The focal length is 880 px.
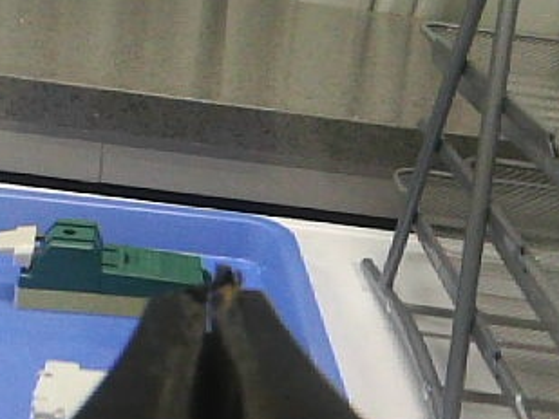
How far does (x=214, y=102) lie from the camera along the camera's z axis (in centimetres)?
73.7

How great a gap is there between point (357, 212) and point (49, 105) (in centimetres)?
28.1

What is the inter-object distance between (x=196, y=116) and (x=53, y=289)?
0.228m

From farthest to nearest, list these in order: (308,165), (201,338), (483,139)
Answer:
(308,165), (483,139), (201,338)

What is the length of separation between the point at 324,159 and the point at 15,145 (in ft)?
0.867

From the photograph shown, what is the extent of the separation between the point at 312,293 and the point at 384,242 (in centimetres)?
17.4

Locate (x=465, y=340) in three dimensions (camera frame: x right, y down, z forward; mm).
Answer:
(98, 69, 490)

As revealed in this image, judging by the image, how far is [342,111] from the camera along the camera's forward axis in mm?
772

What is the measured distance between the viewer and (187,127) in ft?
2.428

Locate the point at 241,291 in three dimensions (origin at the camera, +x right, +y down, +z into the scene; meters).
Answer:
(-0.005, 0.011, 0.119)

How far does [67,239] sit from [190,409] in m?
0.493

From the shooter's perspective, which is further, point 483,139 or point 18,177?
point 18,177

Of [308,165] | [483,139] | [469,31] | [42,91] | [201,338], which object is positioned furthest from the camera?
[308,165]

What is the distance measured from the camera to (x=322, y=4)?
1294mm

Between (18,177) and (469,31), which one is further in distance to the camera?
(18,177)

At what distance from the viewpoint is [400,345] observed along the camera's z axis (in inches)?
24.01

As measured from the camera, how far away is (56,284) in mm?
565

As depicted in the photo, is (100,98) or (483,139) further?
(100,98)

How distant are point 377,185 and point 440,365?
0.765 feet

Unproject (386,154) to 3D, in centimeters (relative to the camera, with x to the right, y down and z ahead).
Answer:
(9.0, -4.7, 76.3)

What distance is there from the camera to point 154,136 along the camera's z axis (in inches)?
29.23

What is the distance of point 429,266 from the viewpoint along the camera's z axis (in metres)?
0.706

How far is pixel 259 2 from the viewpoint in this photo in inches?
48.94
